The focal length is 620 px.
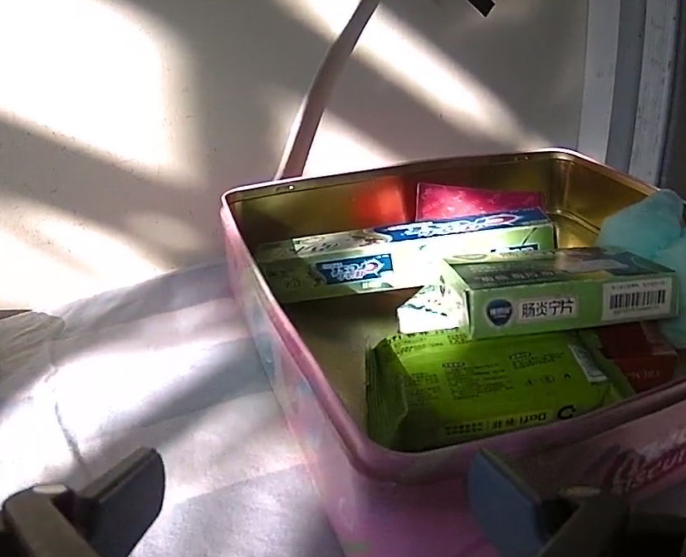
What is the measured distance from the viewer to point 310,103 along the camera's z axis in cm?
48.4

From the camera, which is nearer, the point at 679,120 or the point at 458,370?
the point at 458,370

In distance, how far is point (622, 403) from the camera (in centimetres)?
20.2

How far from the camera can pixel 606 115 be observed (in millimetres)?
629

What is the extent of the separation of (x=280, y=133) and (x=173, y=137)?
0.288ft

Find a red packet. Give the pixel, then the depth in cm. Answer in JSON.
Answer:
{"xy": [474, 201], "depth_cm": 45.0}

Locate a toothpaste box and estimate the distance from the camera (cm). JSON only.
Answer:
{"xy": [404, 267], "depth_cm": 39.0}

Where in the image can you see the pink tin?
(503, 446)

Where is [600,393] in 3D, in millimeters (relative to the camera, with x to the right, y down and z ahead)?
(118, 51, 263)

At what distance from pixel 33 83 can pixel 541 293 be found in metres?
0.347

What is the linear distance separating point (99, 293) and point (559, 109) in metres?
0.502

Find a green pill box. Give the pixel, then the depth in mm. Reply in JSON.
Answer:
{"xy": [561, 305], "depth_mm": 295}

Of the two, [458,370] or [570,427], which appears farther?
[458,370]

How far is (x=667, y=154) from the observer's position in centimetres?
62.5

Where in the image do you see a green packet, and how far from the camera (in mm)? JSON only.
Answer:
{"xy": [478, 392], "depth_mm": 271}

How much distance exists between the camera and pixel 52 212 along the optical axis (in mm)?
417

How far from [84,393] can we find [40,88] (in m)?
0.212

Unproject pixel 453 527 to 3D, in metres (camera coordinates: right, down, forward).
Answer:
(0.038, 0.084, 0.197)

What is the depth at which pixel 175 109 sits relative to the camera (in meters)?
0.434

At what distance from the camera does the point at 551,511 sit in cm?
10.0

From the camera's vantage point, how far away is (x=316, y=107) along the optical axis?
491mm
